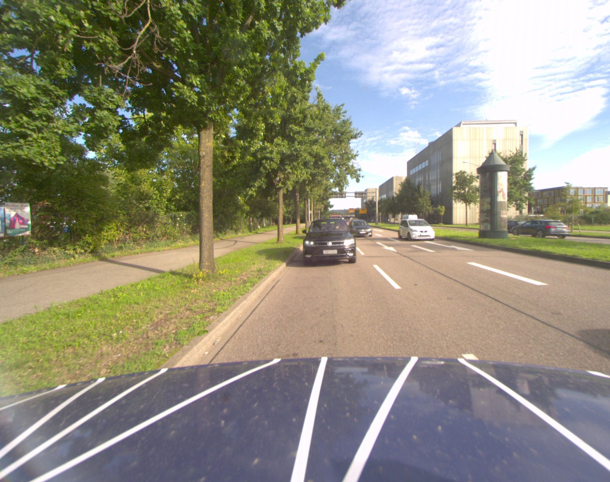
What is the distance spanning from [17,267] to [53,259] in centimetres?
100

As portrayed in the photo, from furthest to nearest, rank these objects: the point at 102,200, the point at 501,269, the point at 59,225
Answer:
the point at 102,200 > the point at 59,225 > the point at 501,269

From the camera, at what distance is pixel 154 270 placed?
875cm

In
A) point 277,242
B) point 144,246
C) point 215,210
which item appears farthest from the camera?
point 215,210

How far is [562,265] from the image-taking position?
26.1 ft

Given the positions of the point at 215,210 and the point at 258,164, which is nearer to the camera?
the point at 258,164

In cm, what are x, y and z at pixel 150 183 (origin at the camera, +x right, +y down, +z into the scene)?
(-916, -352, 1660)

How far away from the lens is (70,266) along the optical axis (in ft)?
28.8

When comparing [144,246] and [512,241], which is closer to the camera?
[144,246]

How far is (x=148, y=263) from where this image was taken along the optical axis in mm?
9918

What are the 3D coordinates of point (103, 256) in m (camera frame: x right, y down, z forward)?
(-7.06, 0.51, 10.10)

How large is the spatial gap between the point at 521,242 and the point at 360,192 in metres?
38.1

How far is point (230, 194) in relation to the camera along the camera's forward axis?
18180mm

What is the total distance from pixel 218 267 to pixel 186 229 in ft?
25.8

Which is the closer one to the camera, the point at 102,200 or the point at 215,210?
the point at 102,200

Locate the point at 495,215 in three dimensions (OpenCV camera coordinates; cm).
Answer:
(1108, -147, 1451)

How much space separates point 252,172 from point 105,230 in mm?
6753

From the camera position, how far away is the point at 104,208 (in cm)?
1015

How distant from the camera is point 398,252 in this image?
12.4 meters

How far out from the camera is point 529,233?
19820mm

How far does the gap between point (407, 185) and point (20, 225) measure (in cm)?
7448

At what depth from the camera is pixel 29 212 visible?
798cm

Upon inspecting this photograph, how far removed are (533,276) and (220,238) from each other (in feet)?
59.4
